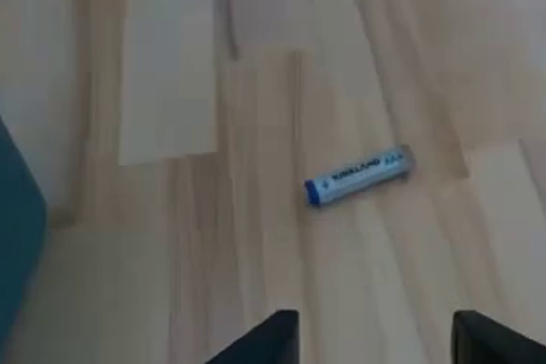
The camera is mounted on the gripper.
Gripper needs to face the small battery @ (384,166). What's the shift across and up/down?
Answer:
Shift 1.4 cm to the right and 0.9 cm up.
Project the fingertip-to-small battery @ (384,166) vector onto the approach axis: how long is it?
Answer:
11.3 cm from the fingertips.
